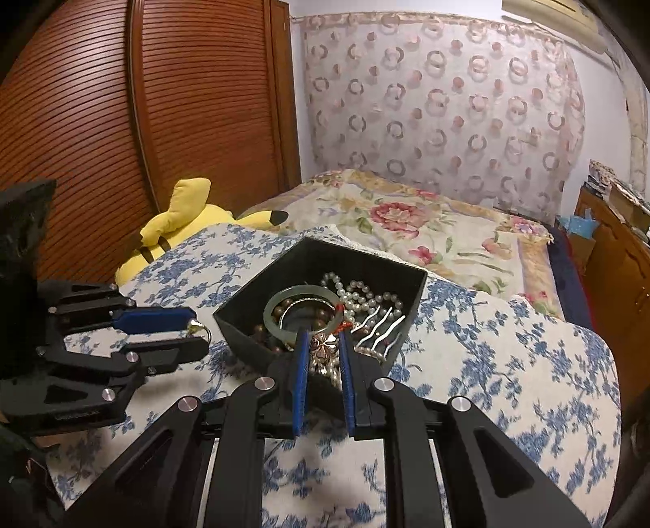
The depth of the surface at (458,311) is 234 mm.
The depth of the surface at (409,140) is 1655 mm.
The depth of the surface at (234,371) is 198 mm.
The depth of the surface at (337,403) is 140 mm.
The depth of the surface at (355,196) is 1167 mm.
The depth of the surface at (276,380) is 80 mm.
